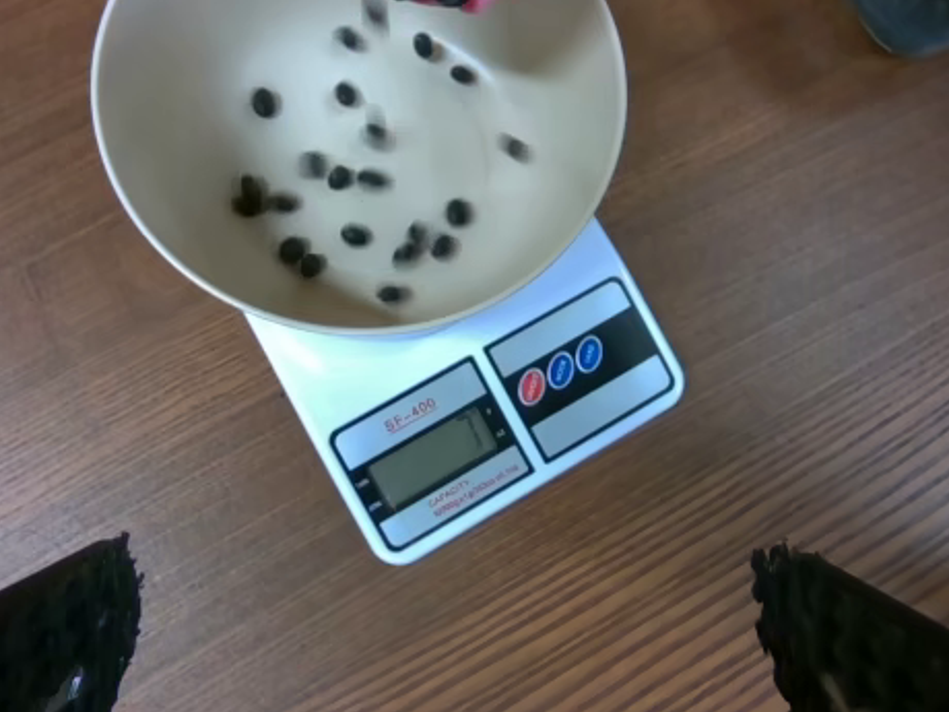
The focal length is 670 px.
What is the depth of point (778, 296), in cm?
31.9
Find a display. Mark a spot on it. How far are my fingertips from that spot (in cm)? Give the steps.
Where the fingertips would meet: pixel (456, 580), depth ~ 9.5 cm
Display: pixel (454, 444), depth ~ 27.6 cm
Forward = object depth - fingertip depth = 27.6 - 9.5 = 18.1 cm
Right of the fingertips ~ -0.2 cm
Down from the fingertips ~ 0.8 cm
Straight-line distance = sqrt(forward**2 + right**2 + down**2) = sqrt(18.1**2 + (-0.2)**2 + 0.8**2) = 18.1 cm
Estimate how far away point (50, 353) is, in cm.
28.8
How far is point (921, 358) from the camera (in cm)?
32.0
